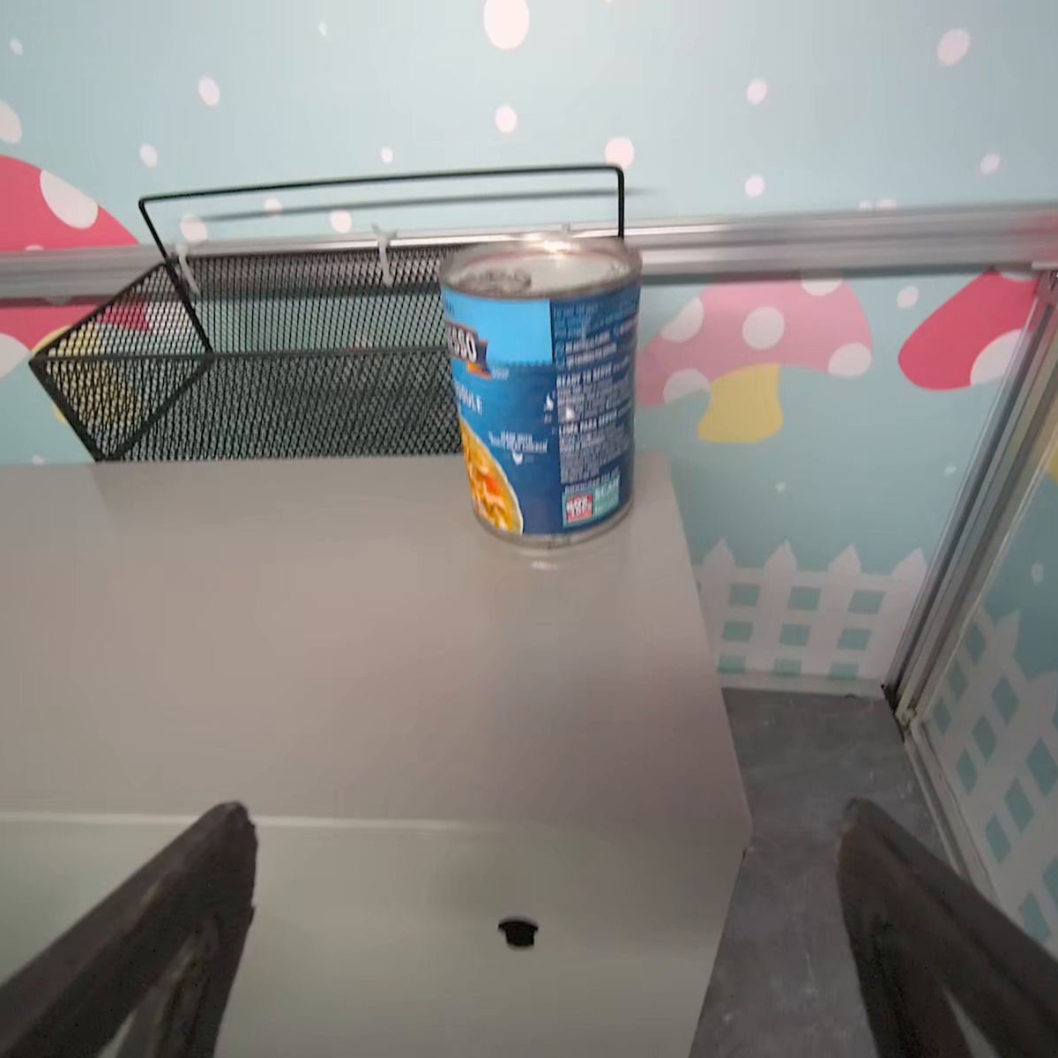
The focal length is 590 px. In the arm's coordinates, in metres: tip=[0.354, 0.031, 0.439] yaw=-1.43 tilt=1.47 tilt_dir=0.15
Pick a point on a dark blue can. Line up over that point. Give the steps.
Dark blue can: at (543, 299)
Spot straight below the gripper: (552, 1046)
Offset right in the picture ≈ 0.004 m
Offset up in the picture ≈ 0.165 m
Picture right, in the arm's axes = (cos(yaw), sin(yaw)) = (cos(-1.43), sin(-1.43)) = (0.140, -0.990)
Picture up, in the arm's axes = (-sin(yaw), cos(yaw)) = (0.990, 0.140)
Move = offset right × picture right + offset up × picture up = 0.004 × (0.140, -0.990) + 0.165 × (0.990, 0.140) = (0.164, 0.019) m
Target = tip + move = (0.354, 0.031) + (0.164, 0.019) = (0.518, 0.050) m
Distance to move = √(0.164² + 0.019²) = 0.165 m
Lined up already (within 0.02 m)? 0.165 ≥ 0.02, so no
